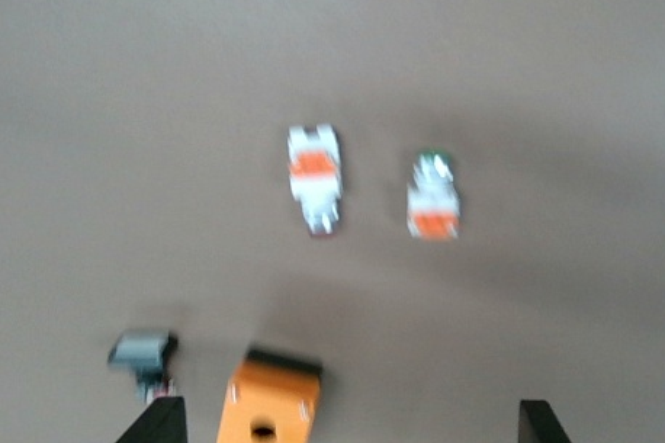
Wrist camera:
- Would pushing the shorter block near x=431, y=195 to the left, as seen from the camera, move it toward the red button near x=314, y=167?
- yes
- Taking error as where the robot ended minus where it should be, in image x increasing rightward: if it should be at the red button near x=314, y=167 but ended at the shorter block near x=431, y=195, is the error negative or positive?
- positive
